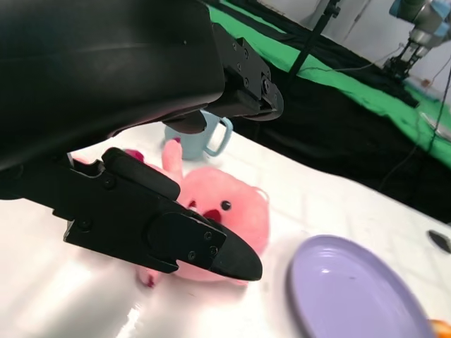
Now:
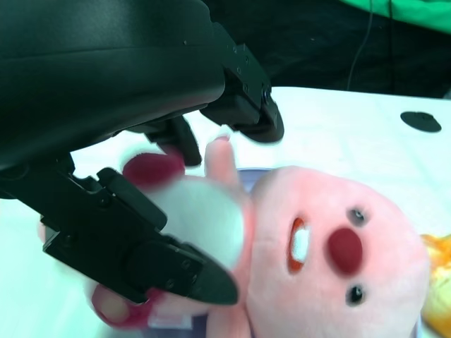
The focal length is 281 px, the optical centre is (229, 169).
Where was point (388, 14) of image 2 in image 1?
[427, 149]
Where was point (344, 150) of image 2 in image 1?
[389, 243]
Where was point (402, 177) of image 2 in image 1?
[425, 277]
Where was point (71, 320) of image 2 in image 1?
[248, 295]
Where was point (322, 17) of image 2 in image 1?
[380, 132]
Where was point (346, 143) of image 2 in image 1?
[390, 239]
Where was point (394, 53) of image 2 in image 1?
[422, 177]
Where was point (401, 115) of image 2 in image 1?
[428, 231]
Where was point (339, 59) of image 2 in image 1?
[381, 165]
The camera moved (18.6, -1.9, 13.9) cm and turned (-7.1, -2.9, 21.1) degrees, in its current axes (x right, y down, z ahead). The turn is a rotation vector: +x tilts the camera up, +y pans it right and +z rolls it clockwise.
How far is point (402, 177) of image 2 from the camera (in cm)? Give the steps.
In image 1: (425, 277)
Lens distortion: small
Corrected for the turn = (425, 277) rotated by (7.1, 2.9, -21.1) degrees = (462, 163)
Parallax in x = 462 - 402 = 60 px
Pixels from centre = 462 - 229 = 233 px
Depth = (focal length * move right - pixels from centre * move ahead) / parallax = (281 * 18.6 - 233 * 13.9) / 60 = (5226.6 - 3238.7) / 60 = 1987.9 / 60 = 33.1 cm
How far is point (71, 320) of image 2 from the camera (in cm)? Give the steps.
In image 1: (248, 295)
Lens distortion: small
Corrected for the turn = (248, 295) rotated by (7.1, 2.9, -21.1) degrees = (297, 240)
Parallax in x = 297 - 71 = 226 px
Pixels from centre = 297 - 229 = 68 px
Depth = (focal length * move right - pixels from centre * move ahead) / parallax = (281 * 18.6 - 68 * 13.9) / 226 = (5226.6 - 945.2) / 226 = 4281.4 / 226 = 18.9 cm
